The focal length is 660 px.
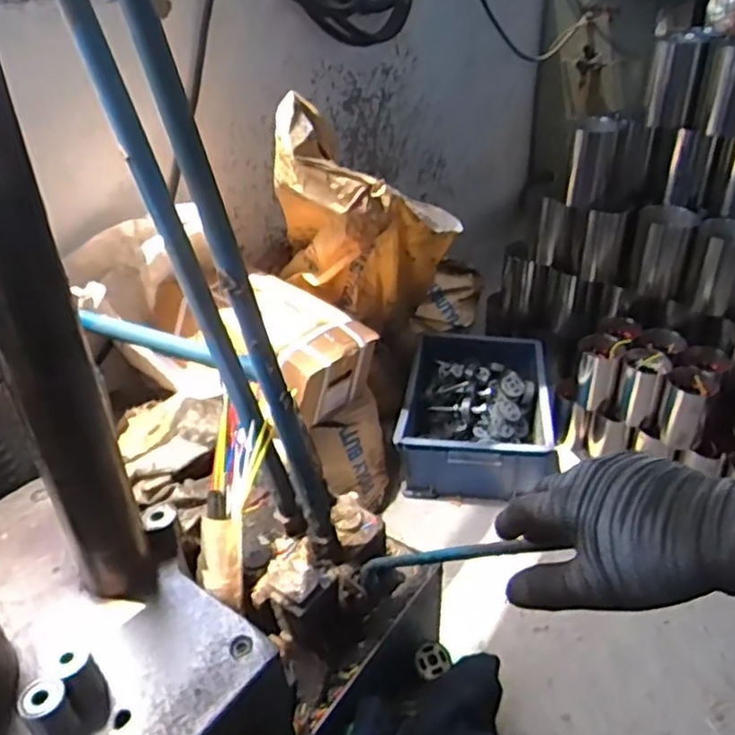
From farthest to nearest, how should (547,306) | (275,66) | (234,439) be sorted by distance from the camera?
(547,306)
(275,66)
(234,439)

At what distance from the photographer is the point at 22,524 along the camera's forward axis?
0.732 m

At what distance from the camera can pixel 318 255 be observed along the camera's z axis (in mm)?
1273

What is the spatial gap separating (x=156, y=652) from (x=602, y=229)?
109.4cm

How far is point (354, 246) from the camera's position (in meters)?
1.152

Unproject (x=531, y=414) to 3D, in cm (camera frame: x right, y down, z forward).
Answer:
(34.0, 9.6, 135.2)

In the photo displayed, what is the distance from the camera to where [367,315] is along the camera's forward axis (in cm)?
132.7

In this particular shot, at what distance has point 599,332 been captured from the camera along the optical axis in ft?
4.303

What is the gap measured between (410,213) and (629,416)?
1.895 feet

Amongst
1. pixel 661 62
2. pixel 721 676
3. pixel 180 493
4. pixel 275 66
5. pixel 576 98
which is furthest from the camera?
pixel 576 98

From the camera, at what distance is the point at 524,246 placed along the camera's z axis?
1.451m

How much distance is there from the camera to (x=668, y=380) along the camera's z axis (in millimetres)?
1153

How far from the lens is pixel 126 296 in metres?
1.203

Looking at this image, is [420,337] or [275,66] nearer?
[275,66]

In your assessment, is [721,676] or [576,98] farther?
[576,98]

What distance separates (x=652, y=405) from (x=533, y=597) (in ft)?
3.030

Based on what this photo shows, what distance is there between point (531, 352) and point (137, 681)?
1045 millimetres

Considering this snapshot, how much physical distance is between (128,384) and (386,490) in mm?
527

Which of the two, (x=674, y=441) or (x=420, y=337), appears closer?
(x=674, y=441)

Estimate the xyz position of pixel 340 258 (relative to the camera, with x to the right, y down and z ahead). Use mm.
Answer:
(-49, -202, 1211)

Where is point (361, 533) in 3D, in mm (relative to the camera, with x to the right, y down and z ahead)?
(-6, 198, 806)

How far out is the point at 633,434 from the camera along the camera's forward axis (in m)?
1.267

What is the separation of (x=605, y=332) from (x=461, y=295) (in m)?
0.358
